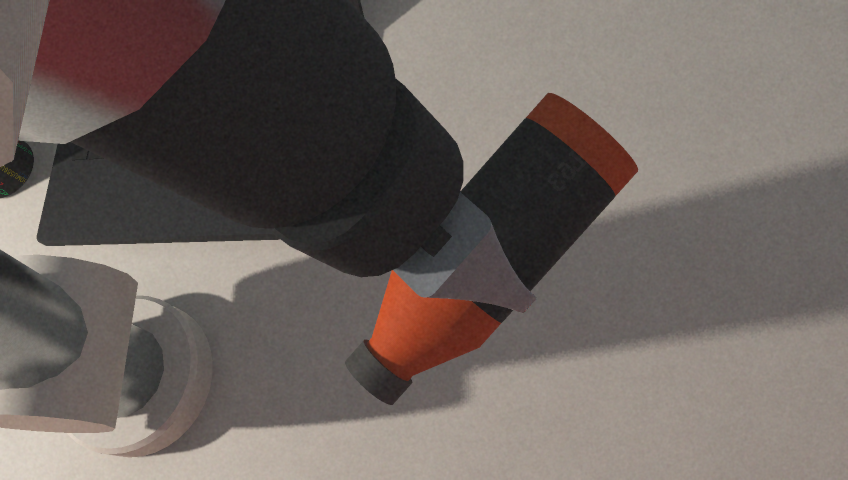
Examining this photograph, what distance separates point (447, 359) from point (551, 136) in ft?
0.358

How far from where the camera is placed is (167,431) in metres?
0.644

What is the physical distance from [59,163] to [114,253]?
11.5 cm

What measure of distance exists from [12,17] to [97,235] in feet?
2.302

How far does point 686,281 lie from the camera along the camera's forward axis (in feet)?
2.044

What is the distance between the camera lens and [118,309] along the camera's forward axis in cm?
57.9

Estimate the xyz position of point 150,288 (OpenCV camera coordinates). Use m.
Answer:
(-0.246, 0.044, 0.725)

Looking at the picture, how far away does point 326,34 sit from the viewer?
179 mm

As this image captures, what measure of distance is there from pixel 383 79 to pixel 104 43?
0.086m

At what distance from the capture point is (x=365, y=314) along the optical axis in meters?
0.671

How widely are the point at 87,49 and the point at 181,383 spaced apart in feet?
1.827

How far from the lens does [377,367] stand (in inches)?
14.13

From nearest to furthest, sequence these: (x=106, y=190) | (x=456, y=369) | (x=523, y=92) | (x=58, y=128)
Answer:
(x=58, y=128)
(x=456, y=369)
(x=523, y=92)
(x=106, y=190)

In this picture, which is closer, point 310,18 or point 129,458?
point 310,18

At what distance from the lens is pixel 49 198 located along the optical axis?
769 mm

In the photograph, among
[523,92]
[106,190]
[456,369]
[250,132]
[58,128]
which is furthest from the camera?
[106,190]

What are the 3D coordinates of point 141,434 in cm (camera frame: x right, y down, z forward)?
(-22.4, 15.4, 64.0)

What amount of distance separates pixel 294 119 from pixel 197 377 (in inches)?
20.46

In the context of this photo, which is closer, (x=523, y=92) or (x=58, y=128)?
(x=58, y=128)

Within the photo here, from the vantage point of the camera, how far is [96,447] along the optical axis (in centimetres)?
64.5

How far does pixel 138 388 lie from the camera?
62.8cm

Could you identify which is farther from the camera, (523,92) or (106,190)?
(106,190)

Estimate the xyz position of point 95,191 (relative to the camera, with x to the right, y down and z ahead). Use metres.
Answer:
(-0.310, -0.046, 0.760)
